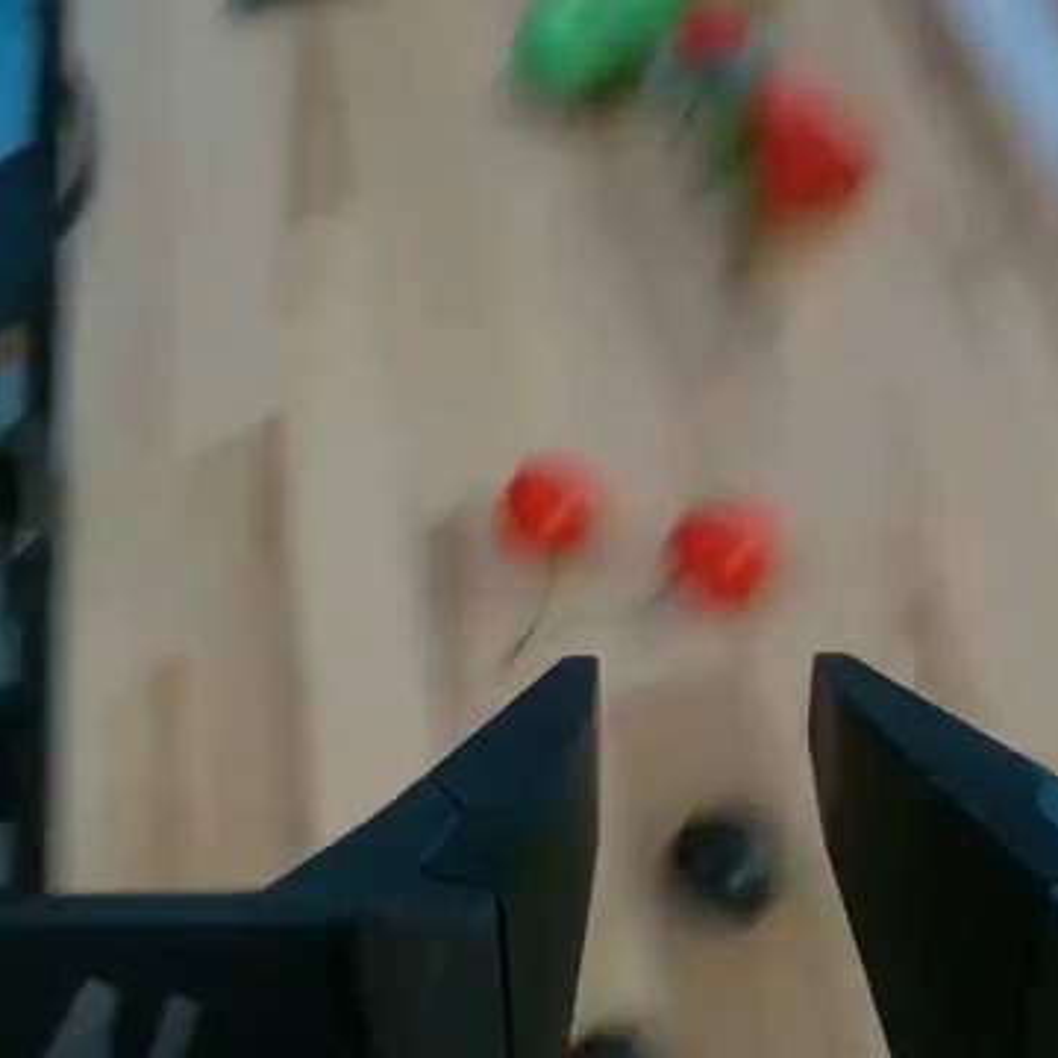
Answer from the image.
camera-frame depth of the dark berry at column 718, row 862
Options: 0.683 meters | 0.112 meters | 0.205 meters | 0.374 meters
0.205 meters
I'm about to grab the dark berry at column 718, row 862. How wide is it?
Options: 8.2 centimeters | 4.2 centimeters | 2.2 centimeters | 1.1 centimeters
2.2 centimeters
